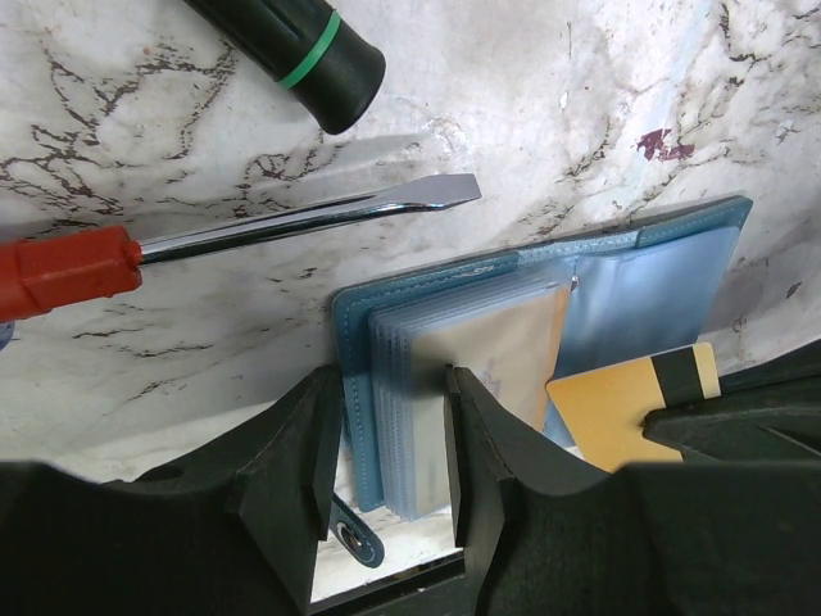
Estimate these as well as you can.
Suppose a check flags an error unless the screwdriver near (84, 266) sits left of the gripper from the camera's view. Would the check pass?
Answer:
Yes
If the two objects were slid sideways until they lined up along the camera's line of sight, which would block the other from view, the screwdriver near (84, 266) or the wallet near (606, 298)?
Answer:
The screwdriver
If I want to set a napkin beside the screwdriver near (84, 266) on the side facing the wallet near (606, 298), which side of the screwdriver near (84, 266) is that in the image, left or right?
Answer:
Right
